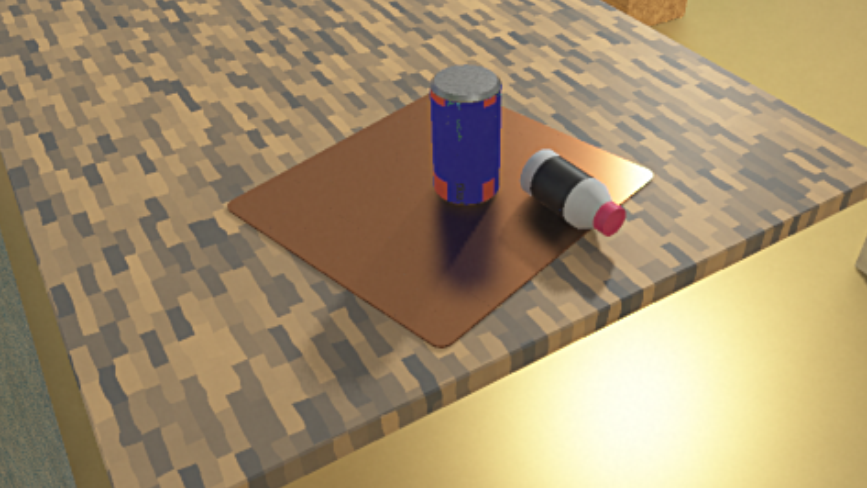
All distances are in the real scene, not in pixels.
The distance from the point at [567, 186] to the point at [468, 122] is 10.9 cm.
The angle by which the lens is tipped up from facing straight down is 50 degrees.
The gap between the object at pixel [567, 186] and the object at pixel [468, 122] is 2.3 cm.
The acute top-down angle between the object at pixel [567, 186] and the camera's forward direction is 35 degrees.
